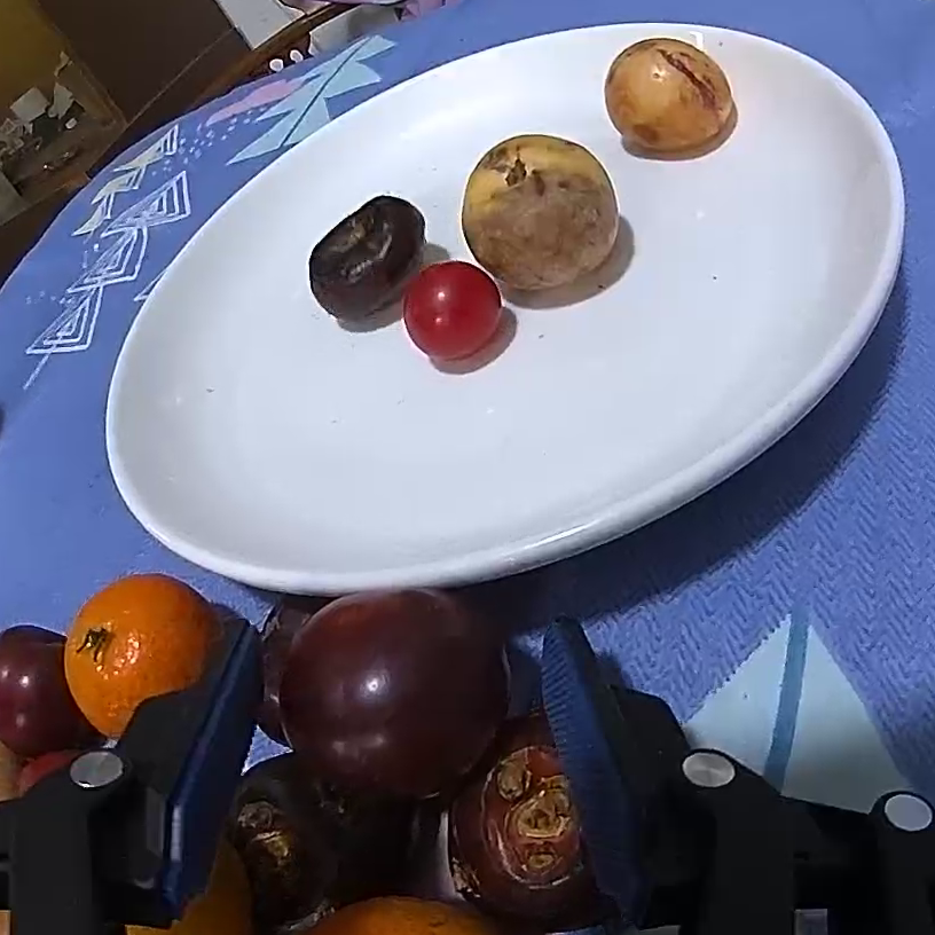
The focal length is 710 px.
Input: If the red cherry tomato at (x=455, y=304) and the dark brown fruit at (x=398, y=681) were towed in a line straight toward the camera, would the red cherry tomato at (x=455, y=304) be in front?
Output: No.
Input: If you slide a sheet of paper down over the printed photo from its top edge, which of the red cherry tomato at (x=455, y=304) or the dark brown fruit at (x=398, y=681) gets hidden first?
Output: The red cherry tomato.
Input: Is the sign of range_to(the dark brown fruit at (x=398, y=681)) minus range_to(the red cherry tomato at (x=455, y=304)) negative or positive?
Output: Negative.
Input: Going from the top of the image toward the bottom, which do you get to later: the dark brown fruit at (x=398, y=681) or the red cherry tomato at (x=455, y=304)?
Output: The dark brown fruit.
